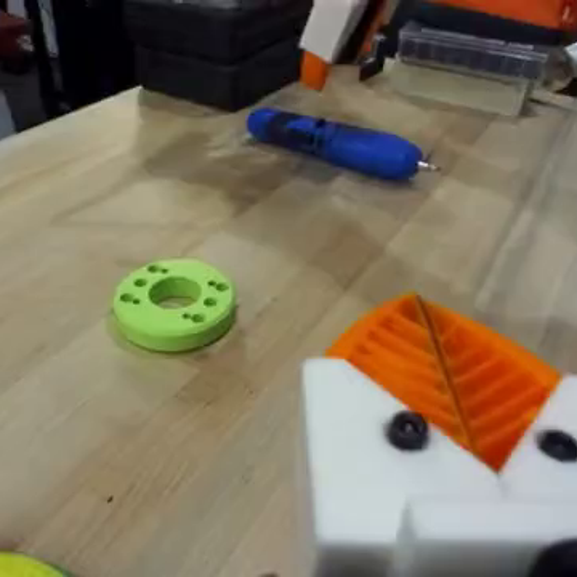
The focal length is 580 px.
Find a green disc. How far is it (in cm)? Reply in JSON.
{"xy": [175, 298], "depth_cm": 45.3}
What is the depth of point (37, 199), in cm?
56.9
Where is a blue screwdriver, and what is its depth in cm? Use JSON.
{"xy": [367, 151], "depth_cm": 61.2}
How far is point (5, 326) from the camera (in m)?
0.424
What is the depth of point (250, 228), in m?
0.544
